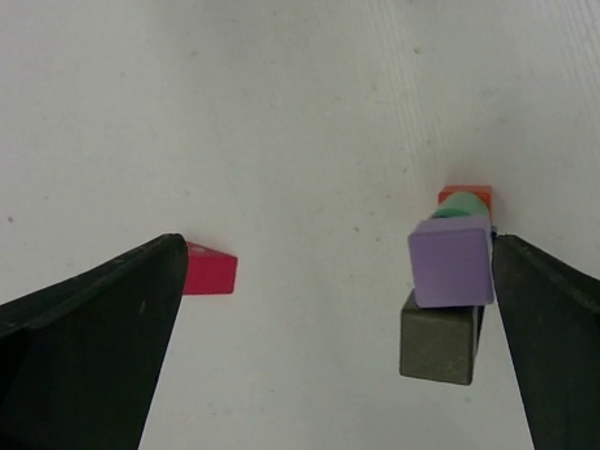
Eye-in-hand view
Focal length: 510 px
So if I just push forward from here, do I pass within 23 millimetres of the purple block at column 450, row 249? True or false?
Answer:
False
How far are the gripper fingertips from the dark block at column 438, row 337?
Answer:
That's about 70 millimetres.
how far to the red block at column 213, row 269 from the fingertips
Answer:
I'd put it at 241 millimetres.
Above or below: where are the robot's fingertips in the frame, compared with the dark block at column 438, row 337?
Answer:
The robot's fingertips appear above the dark block at column 438, row 337 in the frame.
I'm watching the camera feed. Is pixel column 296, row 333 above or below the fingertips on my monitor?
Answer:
In the image, pixel column 296, row 333 is below the fingertips.
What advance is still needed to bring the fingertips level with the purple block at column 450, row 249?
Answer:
29 millimetres or so.
